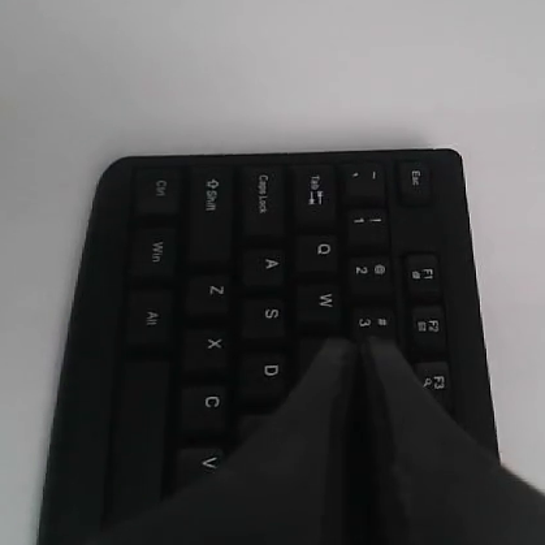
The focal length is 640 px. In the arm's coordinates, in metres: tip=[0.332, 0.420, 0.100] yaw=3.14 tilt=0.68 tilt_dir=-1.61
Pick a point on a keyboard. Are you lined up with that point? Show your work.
Keyboard: pixel (224, 264)
Where the gripper would land if lowered straight down: (334, 437)
Gap right in the picture ≈ -0.040 m
Gap up in the picture ≈ 0.056 m
Picture right, in the arm's axes = (cos(yaw), sin(yaw)) = (cos(3.14), sin(3.14)) = (-1.000, 0.002)
Picture up, in the arm's axes = (-sin(yaw), cos(yaw)) = (-0.002, -1.000)
Move = gap right × picture right + gap up × picture up = -0.040 × (-1.000, 0.002) + 0.056 × (-0.002, -1.000) = (0.040, -0.056) m
New position = tip + move = (0.332, 0.420) + (0.040, -0.056) = (0.372, 0.364) m
Length of the move = √(0.040² + (-0.056)²) = 0.069 m
Lined up (within 0.02 m)? 0.069 ≥ 0.02, so no
